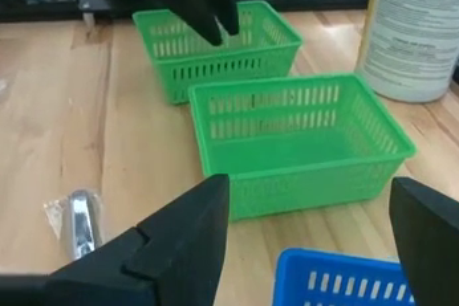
the blue bin at column 354, row 301 relative to gripper (centimetres; count right and up and forward as positive): [+3, -13, +9]
